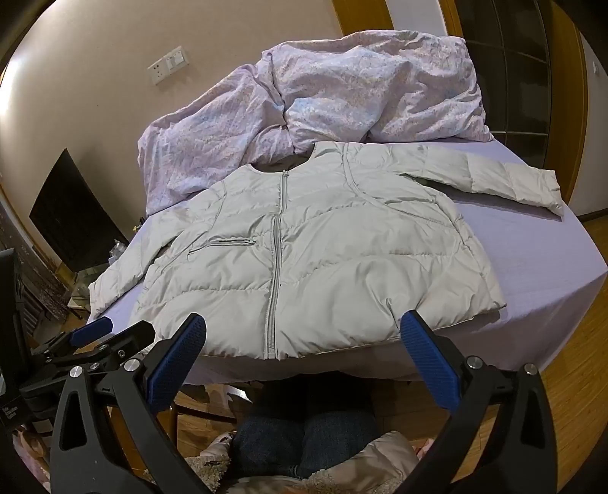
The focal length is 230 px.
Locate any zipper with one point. x=276, y=262
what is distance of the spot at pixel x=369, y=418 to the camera 34.2 centimeters
